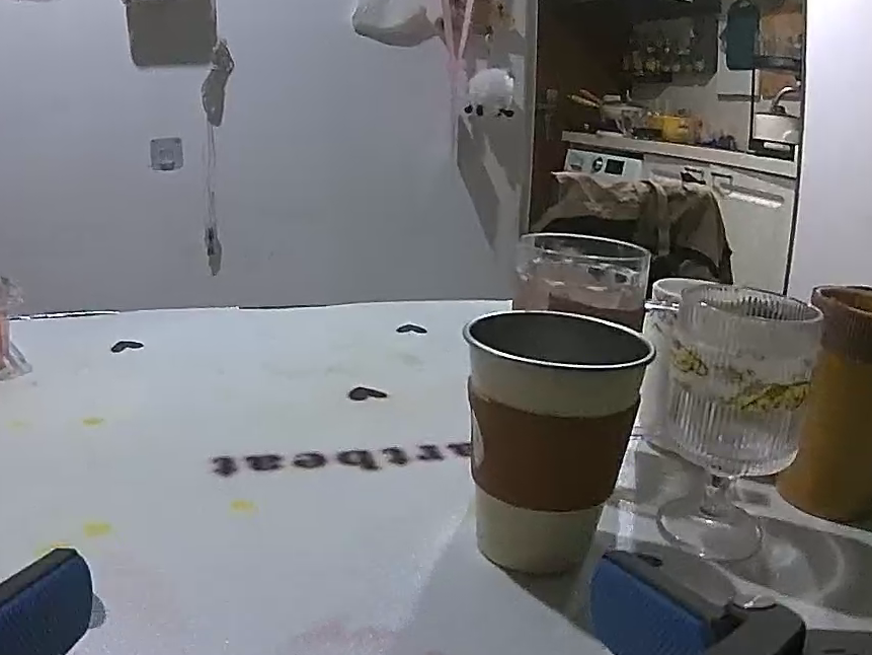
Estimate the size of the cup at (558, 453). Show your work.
Real span ≈ 12.2 cm
Edges: (558, 312), (558, 572)
Apparent span = 572 − 312 = 260 px
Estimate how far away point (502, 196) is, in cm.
140.4
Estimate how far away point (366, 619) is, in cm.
30.3
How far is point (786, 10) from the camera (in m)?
2.13
